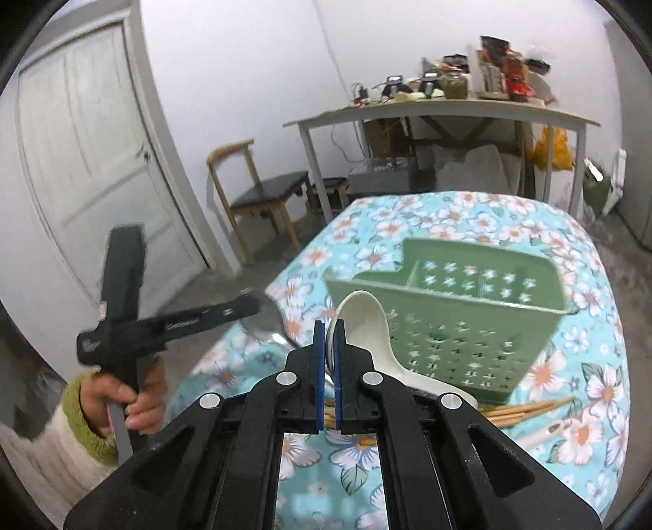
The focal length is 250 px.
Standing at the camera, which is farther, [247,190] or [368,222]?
[247,190]

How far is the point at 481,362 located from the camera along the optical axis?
16.4 cm

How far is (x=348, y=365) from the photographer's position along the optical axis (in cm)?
9.2

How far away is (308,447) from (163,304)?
1.570 meters

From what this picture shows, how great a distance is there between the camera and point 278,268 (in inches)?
54.63

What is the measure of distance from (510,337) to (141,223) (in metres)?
1.638

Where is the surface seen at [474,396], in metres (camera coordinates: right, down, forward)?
(0.141, 0.128, 0.197)

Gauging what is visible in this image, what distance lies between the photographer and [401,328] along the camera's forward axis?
182 mm

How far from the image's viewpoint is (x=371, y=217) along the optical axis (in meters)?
0.541

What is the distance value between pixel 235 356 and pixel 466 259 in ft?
1.018

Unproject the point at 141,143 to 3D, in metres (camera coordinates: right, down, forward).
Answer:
(-1.123, -0.728, 1.007)

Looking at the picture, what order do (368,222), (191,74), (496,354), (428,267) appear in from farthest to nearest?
(191,74) > (368,222) > (428,267) > (496,354)

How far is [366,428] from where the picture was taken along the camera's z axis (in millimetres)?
68

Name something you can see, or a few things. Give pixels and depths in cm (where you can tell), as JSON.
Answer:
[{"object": "white ceramic spoon", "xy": [363, 322], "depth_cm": 14.3}, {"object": "wooden chair", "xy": [261, 196], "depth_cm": 118.0}, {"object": "green perforated utensil caddy", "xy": [448, 310], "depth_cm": 14.7}, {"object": "white door", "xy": [90, 163]}, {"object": "metal spoon", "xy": [267, 322], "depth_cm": 25.5}, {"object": "long cluttered side table", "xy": [440, 110], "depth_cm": 63.4}]

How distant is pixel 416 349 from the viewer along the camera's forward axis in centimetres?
19.2

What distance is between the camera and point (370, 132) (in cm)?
146.9

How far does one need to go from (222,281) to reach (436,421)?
1527 mm

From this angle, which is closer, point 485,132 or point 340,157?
point 485,132
